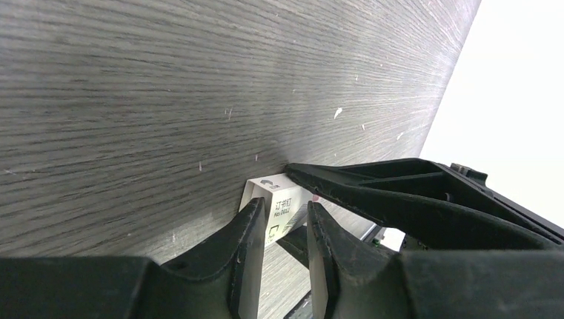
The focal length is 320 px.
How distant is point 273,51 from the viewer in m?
0.13

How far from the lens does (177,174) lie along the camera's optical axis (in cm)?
11.2

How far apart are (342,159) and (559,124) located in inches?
21.90

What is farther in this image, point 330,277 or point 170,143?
point 170,143

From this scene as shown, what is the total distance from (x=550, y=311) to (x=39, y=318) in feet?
0.16

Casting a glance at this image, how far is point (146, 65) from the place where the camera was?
0.09m

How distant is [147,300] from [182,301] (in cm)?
1.1

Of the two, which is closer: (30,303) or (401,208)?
(30,303)

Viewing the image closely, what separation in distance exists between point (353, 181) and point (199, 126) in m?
0.08

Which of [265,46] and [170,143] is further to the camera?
[265,46]

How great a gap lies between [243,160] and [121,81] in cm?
6.6

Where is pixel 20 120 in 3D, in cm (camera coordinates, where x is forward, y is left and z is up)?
(6.8, 5.5, 0.8)

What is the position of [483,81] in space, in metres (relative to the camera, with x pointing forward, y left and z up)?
(0.611, -0.393, 0.151)

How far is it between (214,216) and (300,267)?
0.15 metres

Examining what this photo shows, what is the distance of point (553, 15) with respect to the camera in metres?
0.54

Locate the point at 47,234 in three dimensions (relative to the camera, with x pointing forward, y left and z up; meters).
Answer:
(0.082, 0.060, -0.019)

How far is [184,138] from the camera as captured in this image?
0.11 metres

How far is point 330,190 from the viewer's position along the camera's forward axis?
0.496ft

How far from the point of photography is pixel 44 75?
0.226ft

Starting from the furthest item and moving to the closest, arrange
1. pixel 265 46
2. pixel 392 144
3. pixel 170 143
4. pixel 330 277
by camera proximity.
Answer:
1. pixel 392 144
2. pixel 265 46
3. pixel 170 143
4. pixel 330 277

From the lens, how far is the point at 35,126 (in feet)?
0.23

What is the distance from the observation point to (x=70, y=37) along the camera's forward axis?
0.231ft

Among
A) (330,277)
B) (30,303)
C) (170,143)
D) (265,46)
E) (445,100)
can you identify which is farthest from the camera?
(445,100)
